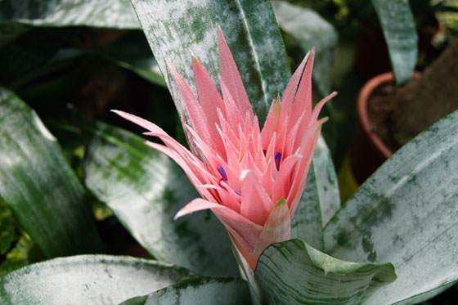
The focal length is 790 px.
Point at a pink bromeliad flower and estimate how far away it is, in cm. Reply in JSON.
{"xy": [244, 151], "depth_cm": 52.9}
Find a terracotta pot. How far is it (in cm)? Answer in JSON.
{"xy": [365, 138], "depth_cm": 82.1}
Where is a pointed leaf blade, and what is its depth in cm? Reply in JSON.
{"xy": [154, 201], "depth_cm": 66.1}
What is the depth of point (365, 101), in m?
0.87
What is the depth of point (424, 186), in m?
0.59
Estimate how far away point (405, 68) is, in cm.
74.9
